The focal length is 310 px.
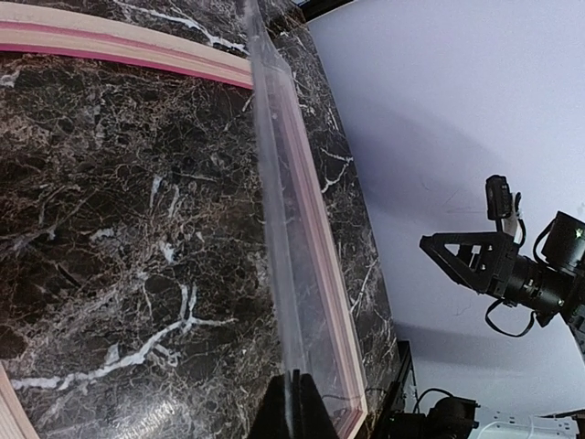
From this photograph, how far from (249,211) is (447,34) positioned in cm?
48.4

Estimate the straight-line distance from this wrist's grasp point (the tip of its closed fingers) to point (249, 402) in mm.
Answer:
160

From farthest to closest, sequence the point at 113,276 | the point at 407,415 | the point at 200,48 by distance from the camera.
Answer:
the point at 407,415
the point at 200,48
the point at 113,276

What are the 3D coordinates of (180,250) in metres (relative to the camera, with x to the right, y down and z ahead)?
(-0.069, 0.020, 0.201)

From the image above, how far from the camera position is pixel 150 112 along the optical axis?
0.647 feet

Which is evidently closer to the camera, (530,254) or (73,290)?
(73,290)

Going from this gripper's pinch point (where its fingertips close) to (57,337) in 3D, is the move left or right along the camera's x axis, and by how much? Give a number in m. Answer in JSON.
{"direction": "left", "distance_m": 0.117}

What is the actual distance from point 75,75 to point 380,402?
0.57 metres

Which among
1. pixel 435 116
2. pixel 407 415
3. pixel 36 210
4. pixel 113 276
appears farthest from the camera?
pixel 435 116

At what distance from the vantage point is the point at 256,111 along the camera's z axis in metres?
0.31

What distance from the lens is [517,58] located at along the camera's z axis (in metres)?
0.38

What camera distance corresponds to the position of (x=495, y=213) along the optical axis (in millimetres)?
322

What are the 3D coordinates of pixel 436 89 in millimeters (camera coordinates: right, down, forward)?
(267, -231, 476)

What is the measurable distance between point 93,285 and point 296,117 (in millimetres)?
293

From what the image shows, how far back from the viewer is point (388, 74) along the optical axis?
0.51 meters

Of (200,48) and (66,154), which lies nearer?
(66,154)

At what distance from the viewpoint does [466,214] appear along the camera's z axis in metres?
0.50

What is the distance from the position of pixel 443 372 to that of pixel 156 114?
28.15 inches

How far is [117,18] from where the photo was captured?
176 mm

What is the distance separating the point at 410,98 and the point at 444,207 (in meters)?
0.20

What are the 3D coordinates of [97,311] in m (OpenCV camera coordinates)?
(-0.101, 0.049, 0.144)

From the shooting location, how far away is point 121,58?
6.92 inches

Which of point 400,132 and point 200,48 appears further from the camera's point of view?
point 400,132

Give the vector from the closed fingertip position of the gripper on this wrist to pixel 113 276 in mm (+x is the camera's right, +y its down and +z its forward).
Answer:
(-99, -22, 65)

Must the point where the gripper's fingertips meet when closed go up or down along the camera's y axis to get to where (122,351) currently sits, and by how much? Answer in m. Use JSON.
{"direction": "down", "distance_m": 0.020}

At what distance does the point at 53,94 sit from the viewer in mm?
137

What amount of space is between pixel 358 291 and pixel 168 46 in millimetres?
380
